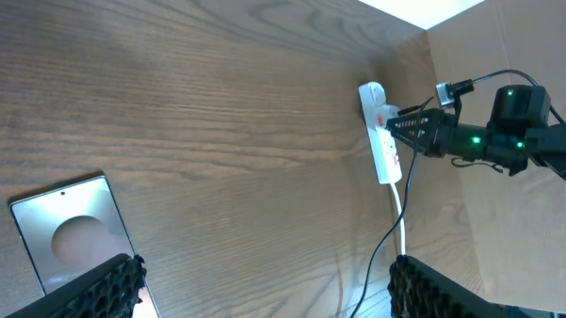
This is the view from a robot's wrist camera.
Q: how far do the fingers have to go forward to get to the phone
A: In the pointing direction, the distance still to close between the jaws and the phone is 15.0 cm.
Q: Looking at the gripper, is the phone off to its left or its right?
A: Relative to the end effector, the phone falls on the left.
